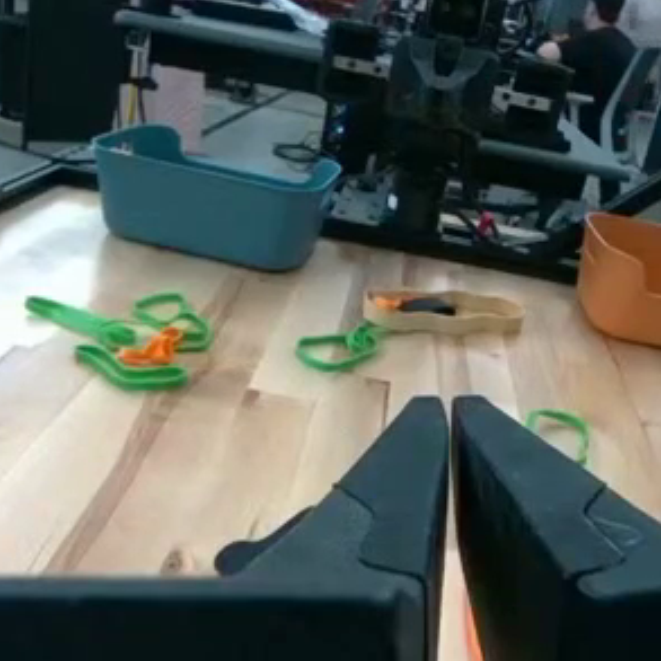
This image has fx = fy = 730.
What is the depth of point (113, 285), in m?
0.549
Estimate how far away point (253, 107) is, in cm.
511.6
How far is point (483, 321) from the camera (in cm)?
60.1
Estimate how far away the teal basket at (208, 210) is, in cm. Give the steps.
Actual size ≈ 18.9 cm
Edges: (98, 174), (321, 220)
Size in pixels = √((321 - 98)² + (220 - 174)²) = 228 px
Depth = focal length · actual size / size in pixels = 730 · 18.9 / 228 = 60.5 cm
